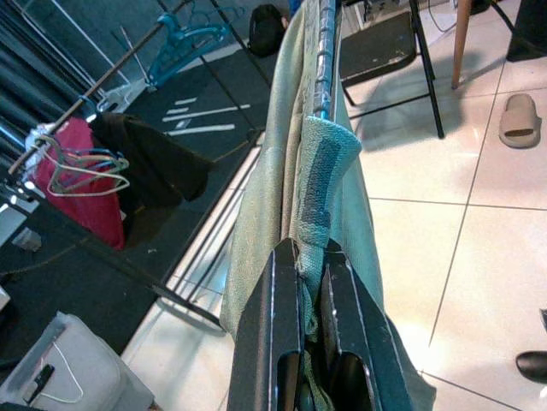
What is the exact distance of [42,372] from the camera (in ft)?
3.432

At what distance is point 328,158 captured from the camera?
0.262 feet

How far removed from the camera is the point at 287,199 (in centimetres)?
11.6

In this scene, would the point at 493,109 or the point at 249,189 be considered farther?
the point at 493,109

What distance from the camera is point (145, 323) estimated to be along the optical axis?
1.471 metres

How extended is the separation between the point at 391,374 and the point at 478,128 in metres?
1.422

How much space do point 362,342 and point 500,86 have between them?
1.581 metres

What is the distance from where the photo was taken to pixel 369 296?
7.6cm

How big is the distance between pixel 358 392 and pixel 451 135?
1.421m

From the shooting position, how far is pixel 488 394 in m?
0.784

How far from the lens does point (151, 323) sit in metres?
1.452

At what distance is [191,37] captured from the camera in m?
1.256

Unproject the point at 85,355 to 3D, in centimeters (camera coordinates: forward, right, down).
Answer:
(102.7, -57.0, 46.2)

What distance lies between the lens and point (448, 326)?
2.971ft

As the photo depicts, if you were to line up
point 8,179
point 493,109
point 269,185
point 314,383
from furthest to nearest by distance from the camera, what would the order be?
point 493,109, point 8,179, point 269,185, point 314,383

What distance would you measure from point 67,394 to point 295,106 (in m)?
1.149

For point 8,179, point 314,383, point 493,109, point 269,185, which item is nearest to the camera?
point 314,383

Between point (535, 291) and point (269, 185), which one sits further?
point (535, 291)

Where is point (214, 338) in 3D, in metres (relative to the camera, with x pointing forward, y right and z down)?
(1.232, -0.224, 0.490)

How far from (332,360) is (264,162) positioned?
0.086 m

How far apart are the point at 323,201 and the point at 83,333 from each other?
4.277 ft

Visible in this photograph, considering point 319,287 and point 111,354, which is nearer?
point 319,287

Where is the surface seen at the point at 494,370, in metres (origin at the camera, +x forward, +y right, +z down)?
(0.806, 0.507, 0.396)
